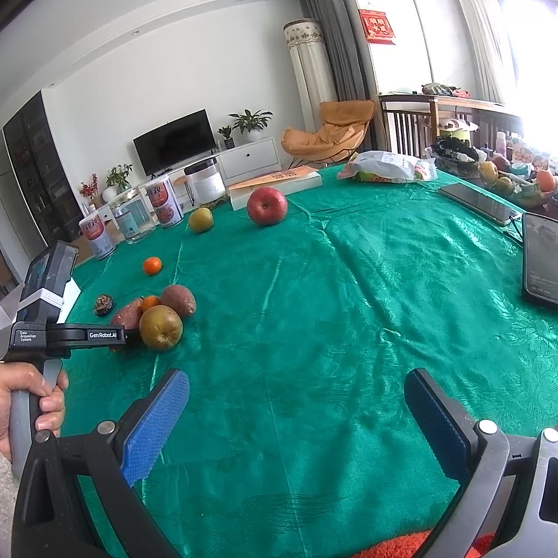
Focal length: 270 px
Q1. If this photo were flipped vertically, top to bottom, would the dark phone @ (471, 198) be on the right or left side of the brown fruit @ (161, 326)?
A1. right

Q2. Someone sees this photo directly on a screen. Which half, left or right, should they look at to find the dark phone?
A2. right

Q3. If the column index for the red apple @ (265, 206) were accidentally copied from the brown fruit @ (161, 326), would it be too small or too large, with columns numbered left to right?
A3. too small

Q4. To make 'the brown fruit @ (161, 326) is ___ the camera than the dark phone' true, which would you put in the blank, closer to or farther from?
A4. closer to

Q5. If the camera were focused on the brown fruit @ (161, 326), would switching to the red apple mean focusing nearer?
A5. no

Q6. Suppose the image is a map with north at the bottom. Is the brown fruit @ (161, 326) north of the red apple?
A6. yes

